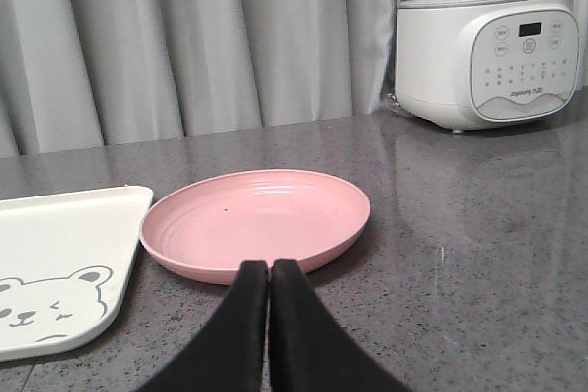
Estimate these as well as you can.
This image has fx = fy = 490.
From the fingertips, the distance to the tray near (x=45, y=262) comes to 362 millimetres.
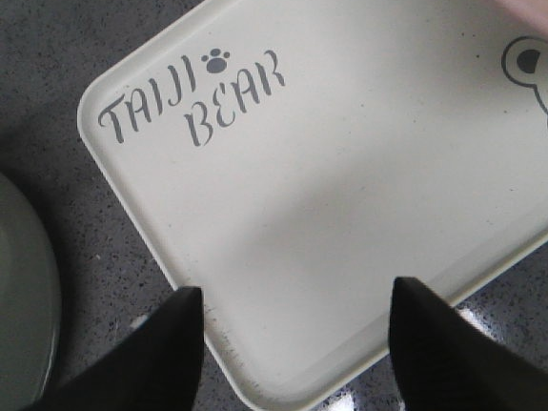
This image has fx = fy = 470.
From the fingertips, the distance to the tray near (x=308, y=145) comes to 203 millimetres.
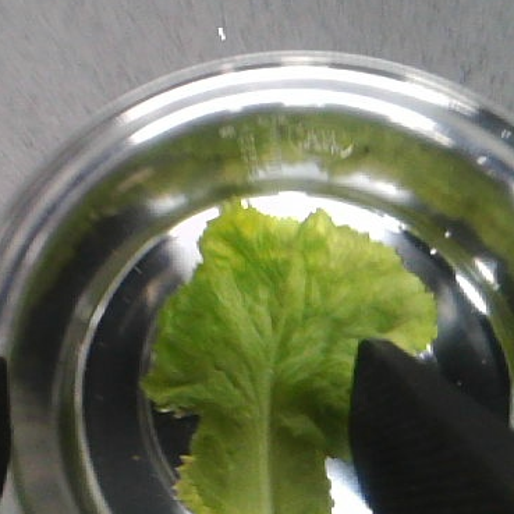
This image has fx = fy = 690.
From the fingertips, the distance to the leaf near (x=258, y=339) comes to 165 millimetres.
